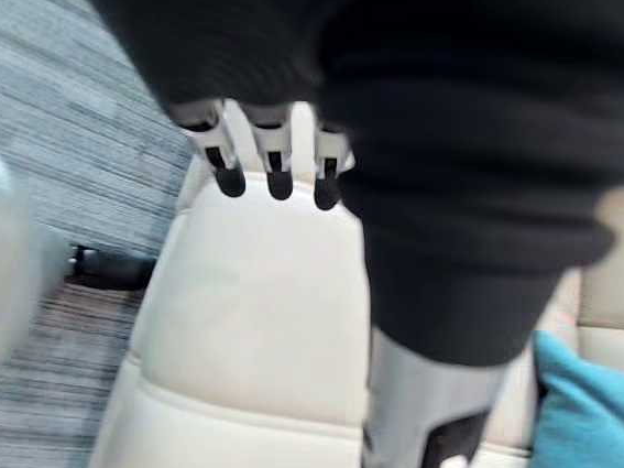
### Need depth of point 380,243 from the camera. (in millimeters)
Roughly 54 millimeters from the viewpoint.

### What's the camera depth reading for point 359,56 (millimeters)?
About 50 millimeters from the camera.

### If you measured from the camera, how much farther would point 233,46 be than point 523,64 (millimeters)?
Roughly 21 millimeters farther from the camera.

